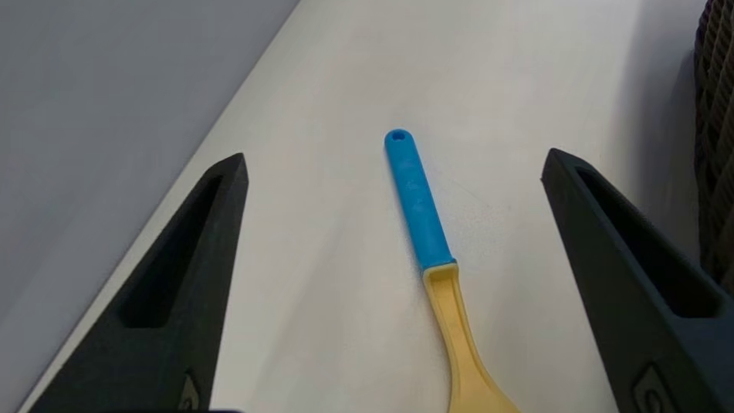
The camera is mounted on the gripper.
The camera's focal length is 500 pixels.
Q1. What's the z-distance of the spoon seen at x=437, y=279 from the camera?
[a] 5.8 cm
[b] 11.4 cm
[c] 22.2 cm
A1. c

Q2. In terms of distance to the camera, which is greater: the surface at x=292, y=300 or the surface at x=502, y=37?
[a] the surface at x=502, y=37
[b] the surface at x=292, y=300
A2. a

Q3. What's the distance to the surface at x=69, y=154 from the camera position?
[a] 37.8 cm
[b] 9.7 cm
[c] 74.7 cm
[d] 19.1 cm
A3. d

